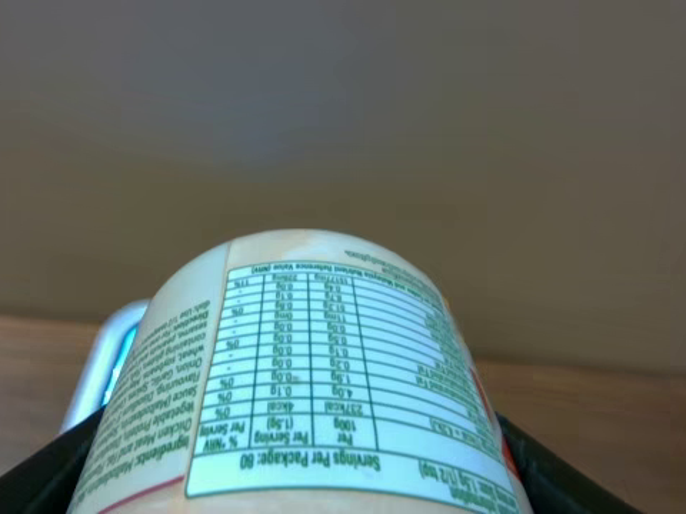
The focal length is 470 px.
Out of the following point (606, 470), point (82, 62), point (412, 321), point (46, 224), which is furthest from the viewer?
point (606, 470)

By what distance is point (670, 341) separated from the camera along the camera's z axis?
0.335 metres

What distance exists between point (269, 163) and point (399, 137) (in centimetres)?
6.4

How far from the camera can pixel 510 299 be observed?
0.301 meters

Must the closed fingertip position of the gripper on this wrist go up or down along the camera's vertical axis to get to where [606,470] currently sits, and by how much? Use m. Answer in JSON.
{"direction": "down", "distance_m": 0.092}

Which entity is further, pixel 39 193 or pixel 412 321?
pixel 39 193

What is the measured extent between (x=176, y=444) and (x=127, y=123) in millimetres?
194

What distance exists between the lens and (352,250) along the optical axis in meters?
0.084

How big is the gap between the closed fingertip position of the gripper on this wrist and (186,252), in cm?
19.2

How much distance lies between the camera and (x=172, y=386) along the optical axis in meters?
0.063

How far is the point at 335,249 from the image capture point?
0.272ft

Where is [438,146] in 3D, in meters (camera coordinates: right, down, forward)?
(0.045, -0.053, 0.225)

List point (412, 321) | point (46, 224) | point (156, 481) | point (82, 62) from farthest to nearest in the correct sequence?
point (46, 224) → point (82, 62) → point (412, 321) → point (156, 481)

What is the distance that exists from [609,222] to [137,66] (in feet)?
0.815

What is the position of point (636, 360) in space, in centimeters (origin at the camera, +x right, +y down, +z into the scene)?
(20.9, 7.4, 35.0)

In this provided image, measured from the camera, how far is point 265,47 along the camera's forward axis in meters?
0.189

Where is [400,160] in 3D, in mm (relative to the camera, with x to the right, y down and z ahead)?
(28, -47, 229)

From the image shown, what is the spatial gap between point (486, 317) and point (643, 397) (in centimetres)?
12.8

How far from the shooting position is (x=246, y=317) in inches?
2.71

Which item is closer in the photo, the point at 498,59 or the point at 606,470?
the point at 498,59

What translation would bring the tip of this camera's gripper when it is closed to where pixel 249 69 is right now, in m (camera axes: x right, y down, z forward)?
(-0.031, -0.115, 0.100)

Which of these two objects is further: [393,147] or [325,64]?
[393,147]

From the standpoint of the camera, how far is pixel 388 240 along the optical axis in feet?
0.868

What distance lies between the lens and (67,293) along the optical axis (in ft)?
0.931

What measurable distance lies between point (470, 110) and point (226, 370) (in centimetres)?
18.7

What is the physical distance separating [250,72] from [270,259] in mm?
144

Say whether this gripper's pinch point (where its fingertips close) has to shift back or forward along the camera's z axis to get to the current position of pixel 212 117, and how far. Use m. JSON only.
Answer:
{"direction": "forward", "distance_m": 0.114}
